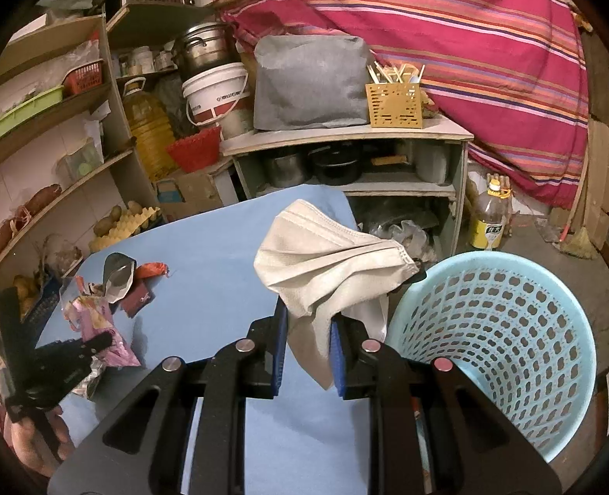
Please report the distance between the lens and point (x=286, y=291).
roughly 11.0 centimeters
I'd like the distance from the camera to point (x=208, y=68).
roughly 70.0 centimeters
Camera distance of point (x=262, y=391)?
roughly 6.3 centimeters
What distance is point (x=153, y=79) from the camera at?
roughly 74.6 centimeters
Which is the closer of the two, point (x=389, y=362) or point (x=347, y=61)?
point (x=389, y=362)
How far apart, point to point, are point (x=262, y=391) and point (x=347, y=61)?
roughly 76.3 centimeters
